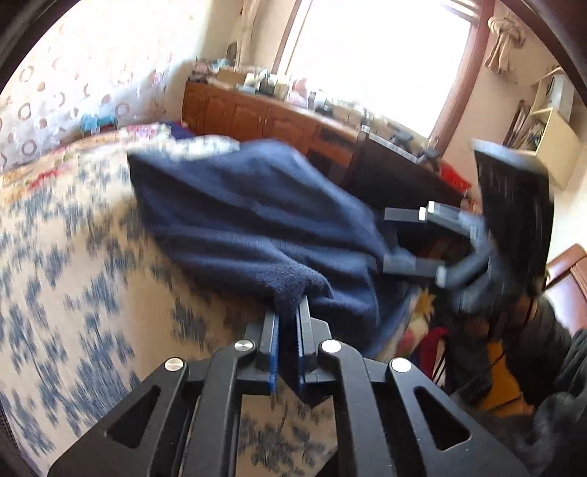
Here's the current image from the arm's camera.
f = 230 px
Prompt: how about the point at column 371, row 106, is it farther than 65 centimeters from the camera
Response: Yes

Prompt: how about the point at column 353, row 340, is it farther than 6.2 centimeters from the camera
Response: Yes

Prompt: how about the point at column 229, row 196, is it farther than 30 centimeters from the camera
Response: No

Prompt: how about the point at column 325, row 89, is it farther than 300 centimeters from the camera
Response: No

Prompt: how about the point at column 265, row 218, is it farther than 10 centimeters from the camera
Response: Yes

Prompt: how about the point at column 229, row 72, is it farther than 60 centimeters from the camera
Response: Yes

